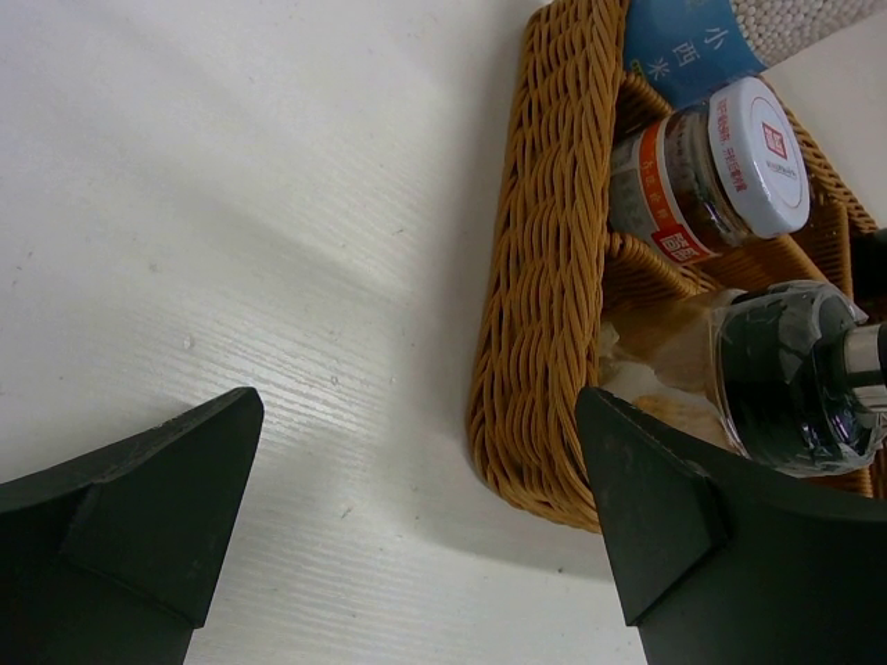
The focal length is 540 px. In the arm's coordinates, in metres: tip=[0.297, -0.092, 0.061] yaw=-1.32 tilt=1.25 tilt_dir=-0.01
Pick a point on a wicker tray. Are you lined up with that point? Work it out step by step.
Wicker tray: at (561, 270)
Spot straight below the gripper: (332, 419)
Offset right in the image ≈ 0.061 m
Offset up in the image ≈ 0.053 m
Image right, in the arm's axes = (cos(yaw), sin(yaw)) = (cos(-1.32), sin(-1.32)) = (0.248, -0.969)
Image up, in the arm's axes = (-sin(yaw), cos(yaw)) = (0.969, 0.248)
Move = offset right × image right + offset up × image up = 0.061 × (0.248, -0.969) + 0.053 × (0.969, 0.248) = (0.066, -0.046) m
Goal = tip + move = (0.297, -0.092) + (0.066, -0.046) = (0.363, -0.138) m
Length of the move = √(0.066² + (-0.046)²) = 0.080 m
Lined up (within 0.02 m)? 0.080 ≥ 0.02, so no
